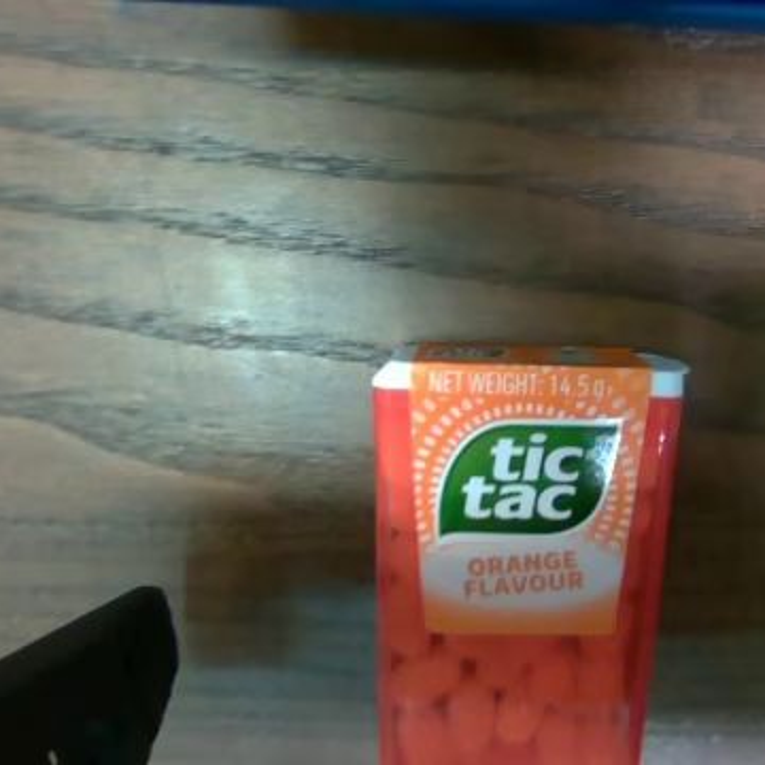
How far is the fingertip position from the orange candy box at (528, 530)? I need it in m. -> Roughly 0.021 meters.
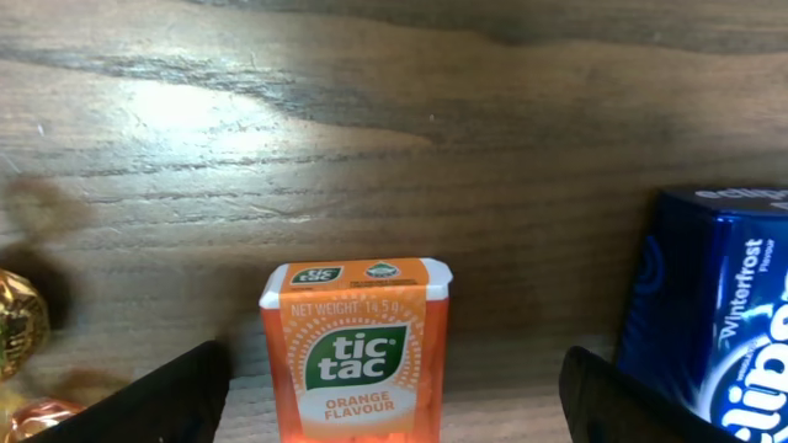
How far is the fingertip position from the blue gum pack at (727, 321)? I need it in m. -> Roughly 0.072 meters.
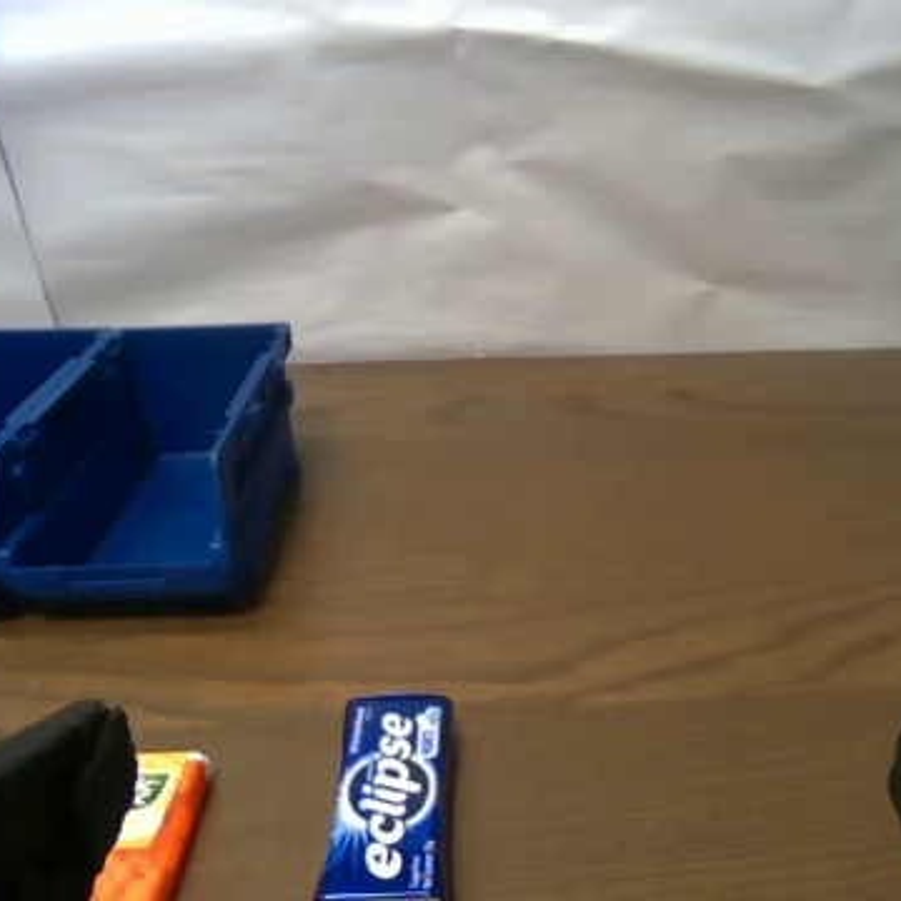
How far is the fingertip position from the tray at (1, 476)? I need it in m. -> Roughly 0.322 meters.
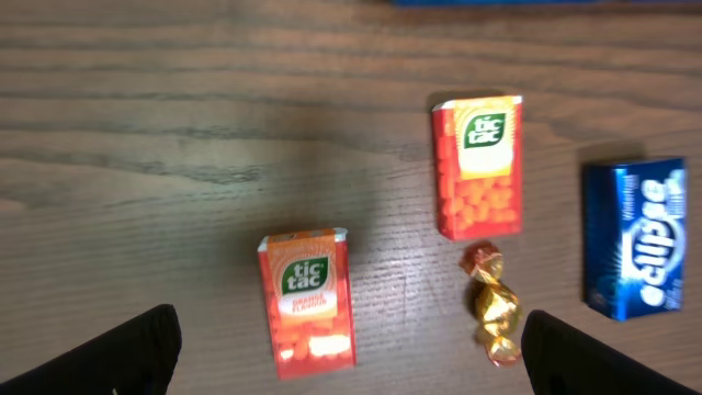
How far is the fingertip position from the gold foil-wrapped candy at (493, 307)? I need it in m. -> Roughly 0.106 meters.
